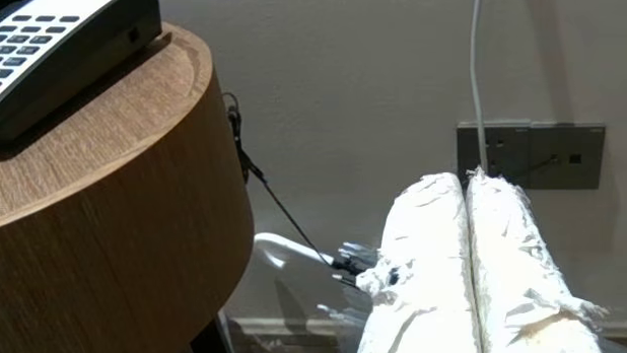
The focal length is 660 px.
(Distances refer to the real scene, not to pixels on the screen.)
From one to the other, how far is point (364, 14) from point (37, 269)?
45.2cm

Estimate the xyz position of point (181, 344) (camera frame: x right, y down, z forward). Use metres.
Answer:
(-0.095, 0.124, 0.489)

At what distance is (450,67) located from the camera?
73.7cm

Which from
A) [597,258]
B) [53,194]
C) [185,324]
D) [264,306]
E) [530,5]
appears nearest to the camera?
[53,194]

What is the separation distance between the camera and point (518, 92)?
737 mm

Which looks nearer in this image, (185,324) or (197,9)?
(185,324)

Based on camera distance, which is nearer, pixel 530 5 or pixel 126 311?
pixel 126 311

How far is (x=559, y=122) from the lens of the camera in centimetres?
74.6

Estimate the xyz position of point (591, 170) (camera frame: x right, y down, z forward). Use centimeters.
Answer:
(34.1, -0.8, 76.6)

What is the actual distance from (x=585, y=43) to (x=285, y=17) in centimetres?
32.8

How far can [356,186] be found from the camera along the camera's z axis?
0.85 metres

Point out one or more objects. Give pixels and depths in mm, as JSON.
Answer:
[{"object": "bench", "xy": [9, 273], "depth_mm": 390}]

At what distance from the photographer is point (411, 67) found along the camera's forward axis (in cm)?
74.8

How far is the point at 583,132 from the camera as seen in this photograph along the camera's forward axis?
2.432 feet

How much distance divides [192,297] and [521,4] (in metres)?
0.45

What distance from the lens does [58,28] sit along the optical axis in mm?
527

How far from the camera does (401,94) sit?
770 mm
